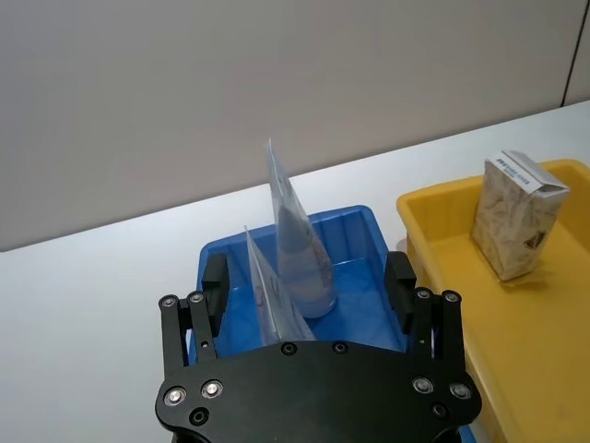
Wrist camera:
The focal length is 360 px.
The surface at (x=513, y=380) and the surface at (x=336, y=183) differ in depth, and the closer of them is the surface at (x=513, y=380).
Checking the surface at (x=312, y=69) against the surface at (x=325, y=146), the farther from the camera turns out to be the surface at (x=325, y=146).
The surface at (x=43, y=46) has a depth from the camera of thirty-eight centimetres.
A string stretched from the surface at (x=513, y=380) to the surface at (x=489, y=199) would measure sixteen centimetres.
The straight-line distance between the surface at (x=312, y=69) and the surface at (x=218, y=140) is fifteen centimetres.
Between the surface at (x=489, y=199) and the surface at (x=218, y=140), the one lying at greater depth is the surface at (x=218, y=140).
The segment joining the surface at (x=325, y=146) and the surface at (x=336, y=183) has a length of six centimetres.
